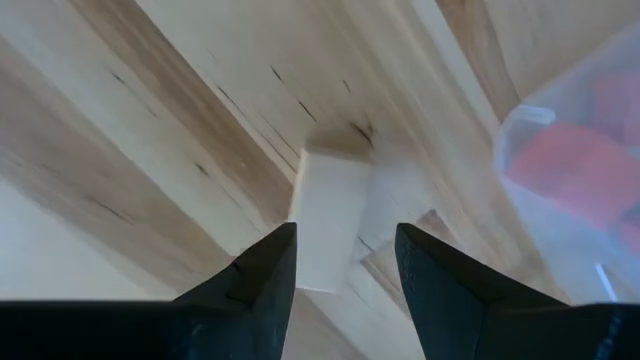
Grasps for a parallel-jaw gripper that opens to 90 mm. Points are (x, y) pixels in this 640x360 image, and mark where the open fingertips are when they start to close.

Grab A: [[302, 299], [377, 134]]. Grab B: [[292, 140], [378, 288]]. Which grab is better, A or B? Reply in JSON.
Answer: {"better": "A", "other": "slips"}

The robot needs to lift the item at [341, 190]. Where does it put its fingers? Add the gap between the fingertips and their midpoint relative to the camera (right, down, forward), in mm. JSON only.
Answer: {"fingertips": [[311, 294], [352, 135]], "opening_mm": 81, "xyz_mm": [4, 18, 147]}

